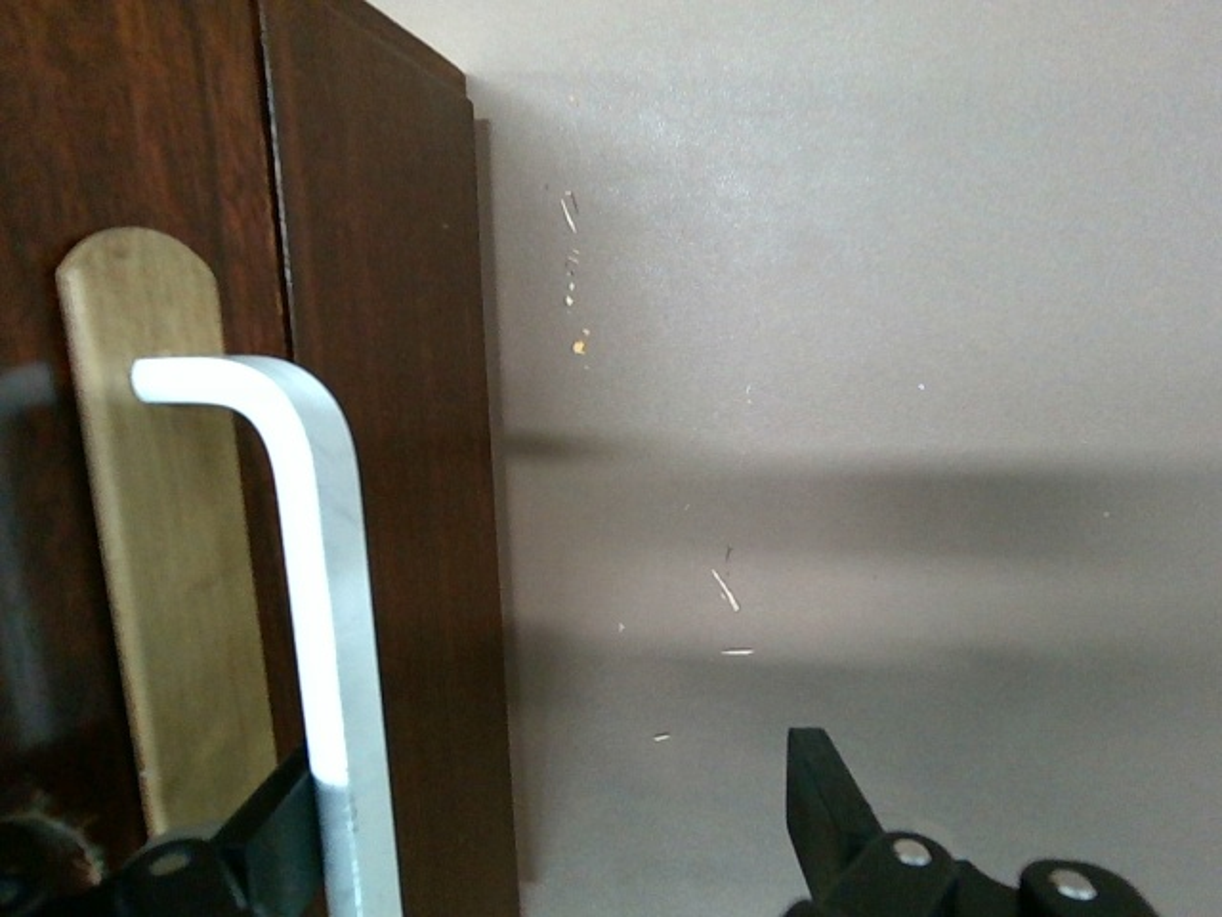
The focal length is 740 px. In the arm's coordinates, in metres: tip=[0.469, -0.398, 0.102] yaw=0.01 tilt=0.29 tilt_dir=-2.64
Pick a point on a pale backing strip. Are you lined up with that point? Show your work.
Pale backing strip: at (163, 535)
Spot straight below the gripper: (666, 571)
Offset right in the image ≈ -0.057 m
Offset up in the image ≈ 0.060 m
Image right, in the arm's axes = (cos(yaw), sin(yaw)) = (cos(0.01), sin(0.01)) = (1.000, 0.010)
Image up, in the arm's axes = (-sin(yaw), cos(yaw)) = (-0.010, 1.000)
Move = offset right × image right + offset up × image up = -0.057 × (1.000, 0.010) + 0.060 × (-0.010, 1.000) = (-0.058, 0.059) m
Goal = tip + move = (0.469, -0.398) + (-0.058, 0.059) = (0.411, -0.339) m
Distance to move = √((-0.058)² + 0.059²) = 0.083 m
Lined up (within 0.02 m)? 0.083 ≥ 0.02, so no
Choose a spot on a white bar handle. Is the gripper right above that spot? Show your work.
White bar handle: at (316, 574)
Spot straight below the gripper: (666, 571)
Offset right in the image ≈ -0.027 m
Offset up in the image ≈ 0.054 m
Image right, in the arm's axes = (cos(yaw), sin(yaw)) = (cos(0.01), sin(0.01)) = (1.000, 0.010)
Image up, in the arm's axes = (-sin(yaw), cos(yaw)) = (-0.010, 1.000)
Move = offset right × image right + offset up × image up = -0.027 × (1.000, 0.010) + 0.054 × (-0.010, 1.000) = (-0.028, 0.054) m
Goal = tip + move = (0.469, -0.398) + (-0.028, 0.054) = (0.441, -0.344) m
Distance to move = √((-0.028)² + 0.054²) = 0.061 m
Lined up (within 0.02 m)? 0.061 ≥ 0.02, so no
